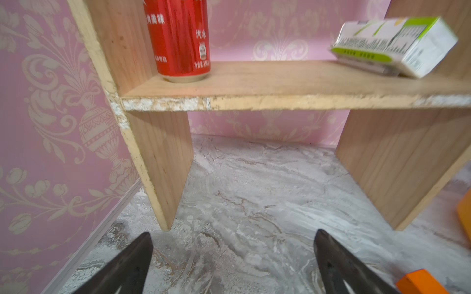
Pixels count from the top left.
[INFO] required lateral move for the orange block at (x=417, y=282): Right.
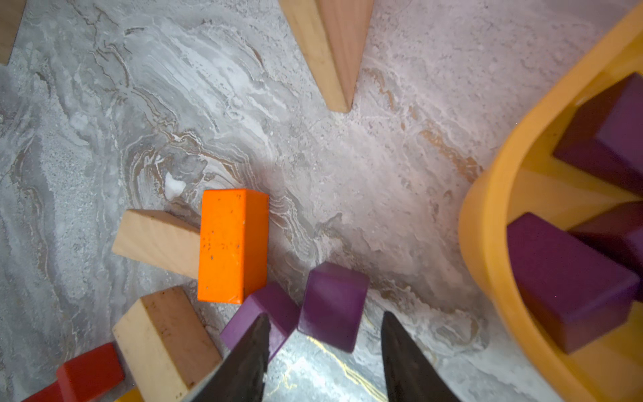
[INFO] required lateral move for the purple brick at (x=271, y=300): Left.
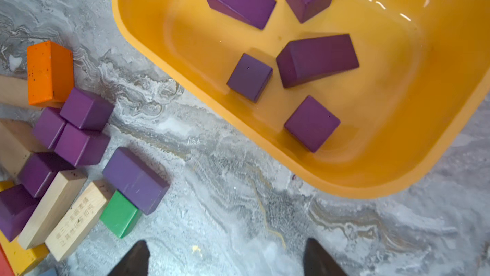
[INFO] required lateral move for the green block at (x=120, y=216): Left.
